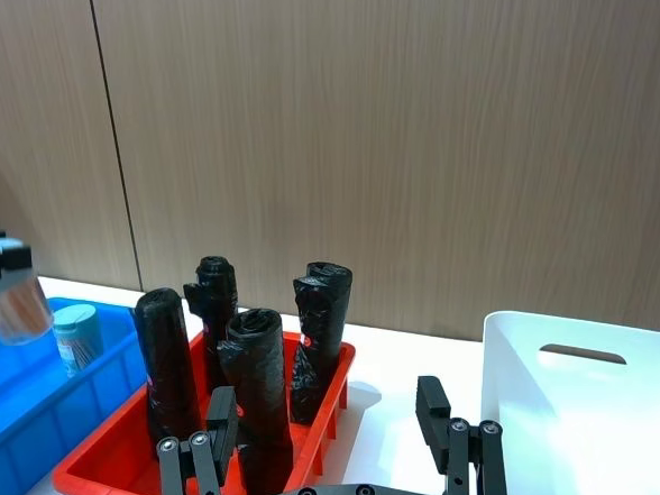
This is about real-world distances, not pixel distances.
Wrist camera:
The straight-line distance between point (438, 74) and point (447, 36) is 4.0 centimeters.
Relative to the camera, point (438, 74) sits at a depth of 51.2 centimeters.
Measured from the camera, point (447, 36) is 49.6 centimeters away.
The straight-line distance between point (323, 100) and point (631, 289) is 43.6 centimeters.
The actual distance between point (401, 113) and point (348, 164) is close to 9.1 centimeters.
The camera depth at point (348, 164) is 57.8 centimeters.
